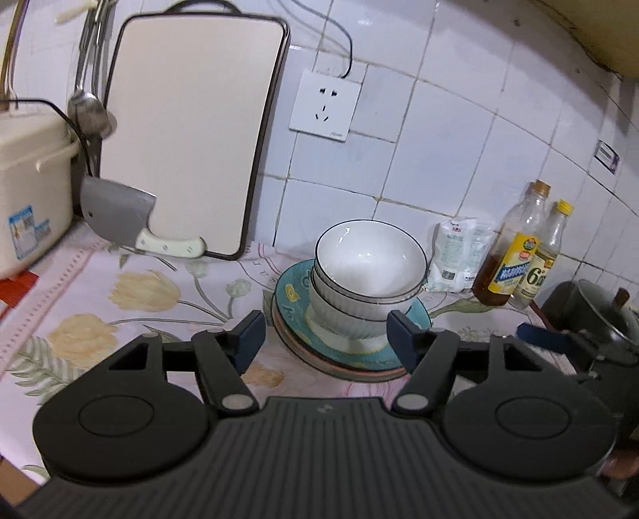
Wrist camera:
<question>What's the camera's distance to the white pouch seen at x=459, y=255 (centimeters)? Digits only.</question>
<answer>48.5</answer>
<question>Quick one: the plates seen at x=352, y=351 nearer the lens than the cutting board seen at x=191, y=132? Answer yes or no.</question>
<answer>yes</answer>
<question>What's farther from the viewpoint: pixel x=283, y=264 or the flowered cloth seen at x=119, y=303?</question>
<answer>pixel x=283, y=264</answer>
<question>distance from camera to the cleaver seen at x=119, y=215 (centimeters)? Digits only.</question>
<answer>39.4</answer>
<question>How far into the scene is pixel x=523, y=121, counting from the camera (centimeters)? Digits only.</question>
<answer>40.7</answer>
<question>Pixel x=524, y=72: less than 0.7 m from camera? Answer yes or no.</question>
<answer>yes</answer>
